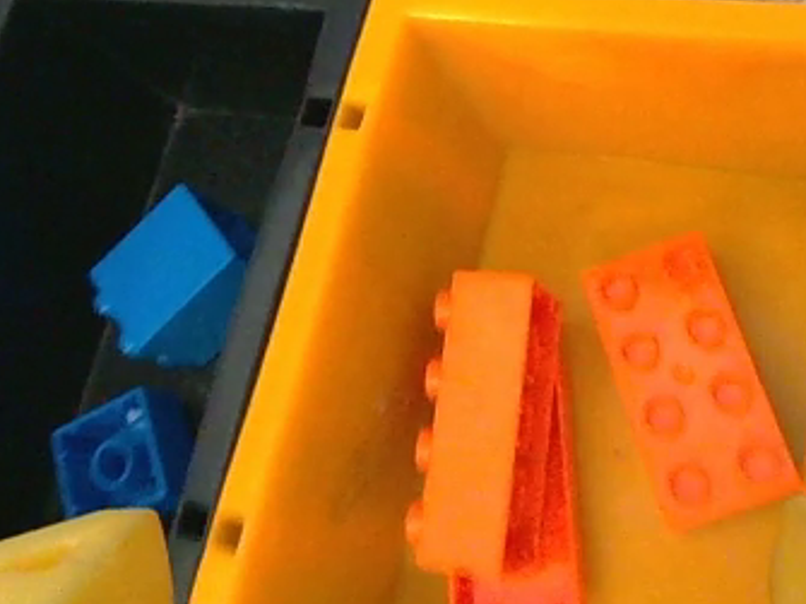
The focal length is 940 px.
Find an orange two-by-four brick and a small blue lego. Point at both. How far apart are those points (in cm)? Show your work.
Orange two-by-four brick: at (701, 410), depth ≈ 21.4 cm
Small blue lego: at (172, 282), depth ≈ 26.2 cm
Gap in the image plane ≈ 13.8 cm
Depth gap = 26.2 - 21.4 = 4.8 cm
Distance = sqrt(gap in the image plane^2 + depth gap^2) = sqrt(13.8^2 + 4.8^2) = 14.6 cm
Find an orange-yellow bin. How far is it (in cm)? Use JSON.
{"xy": [535, 131], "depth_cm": 25.0}
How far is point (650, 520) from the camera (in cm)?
22.9
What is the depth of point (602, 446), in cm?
23.8
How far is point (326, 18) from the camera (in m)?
0.216
